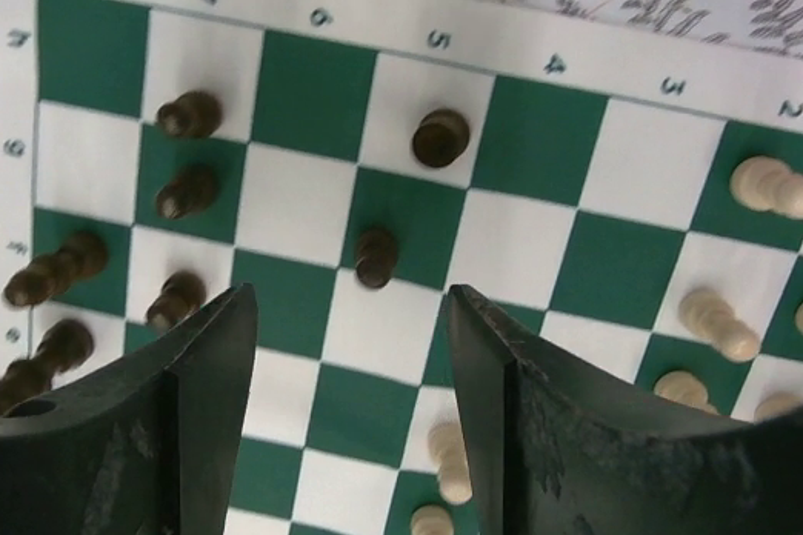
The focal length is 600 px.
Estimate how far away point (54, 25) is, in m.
0.196
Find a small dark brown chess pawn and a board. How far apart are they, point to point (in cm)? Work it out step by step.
Small dark brown chess pawn: at (48, 275), depth ≈ 18.5 cm
Board: at (585, 209), depth ≈ 19.8 cm
Gap in the image plane ≈ 17.2 cm
Depth gap = 19.8 - 18.5 = 1.3 cm
Total distance = sqrt(gap in the image plane^2 + depth gap^2) = sqrt(17.2^2 + 1.3^2) = 17.2 cm
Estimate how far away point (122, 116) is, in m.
0.202
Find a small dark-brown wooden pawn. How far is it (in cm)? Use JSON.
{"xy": [182, 294], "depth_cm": 20.4}
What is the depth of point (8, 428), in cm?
6.4
